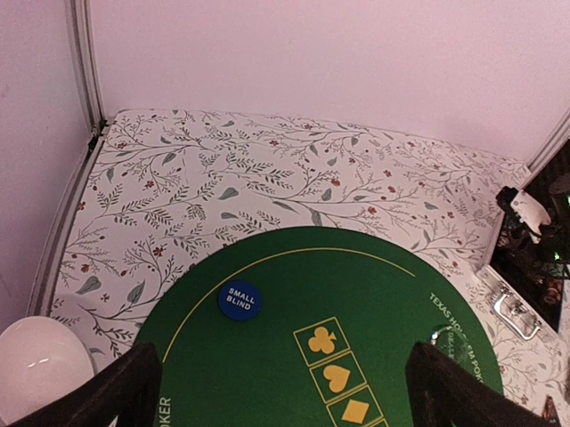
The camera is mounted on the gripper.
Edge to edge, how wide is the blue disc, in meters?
It measures about 0.049 m.
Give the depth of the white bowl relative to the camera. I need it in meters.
Estimated at 0.209 m.
